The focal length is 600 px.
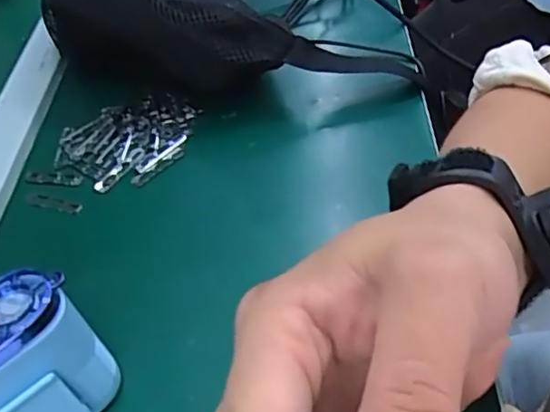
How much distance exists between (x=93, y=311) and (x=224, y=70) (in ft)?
0.600

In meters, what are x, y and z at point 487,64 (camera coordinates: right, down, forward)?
(0.123, -0.082, 0.331)

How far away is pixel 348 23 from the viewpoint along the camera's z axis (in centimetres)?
52.8

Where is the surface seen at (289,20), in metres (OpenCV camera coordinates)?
(0.013, -0.168, 0.530)

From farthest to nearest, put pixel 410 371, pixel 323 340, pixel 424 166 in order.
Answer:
pixel 424 166
pixel 323 340
pixel 410 371

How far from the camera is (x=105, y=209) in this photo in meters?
0.408

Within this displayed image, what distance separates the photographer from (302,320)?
154 millimetres

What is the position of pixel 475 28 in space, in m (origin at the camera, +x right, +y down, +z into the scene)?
(0.272, -0.242, 0.779)

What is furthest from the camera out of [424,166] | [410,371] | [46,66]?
[46,66]

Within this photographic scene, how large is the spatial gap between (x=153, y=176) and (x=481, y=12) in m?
0.565

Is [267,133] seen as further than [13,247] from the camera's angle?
Yes

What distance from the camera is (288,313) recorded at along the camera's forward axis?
0.155 metres

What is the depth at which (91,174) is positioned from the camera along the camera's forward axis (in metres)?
0.433

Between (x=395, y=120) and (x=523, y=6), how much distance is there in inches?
19.15

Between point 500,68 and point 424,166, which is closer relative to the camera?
point 424,166

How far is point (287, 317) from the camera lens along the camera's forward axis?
15.5cm

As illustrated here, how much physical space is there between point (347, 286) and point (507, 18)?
0.755m

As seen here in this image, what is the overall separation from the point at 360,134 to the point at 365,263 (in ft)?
0.943

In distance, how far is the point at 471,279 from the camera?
13.9 cm

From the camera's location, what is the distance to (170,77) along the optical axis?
1.457 ft

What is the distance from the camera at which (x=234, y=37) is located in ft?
1.350

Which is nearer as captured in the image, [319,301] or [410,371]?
[410,371]

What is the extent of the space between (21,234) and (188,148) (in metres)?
0.122
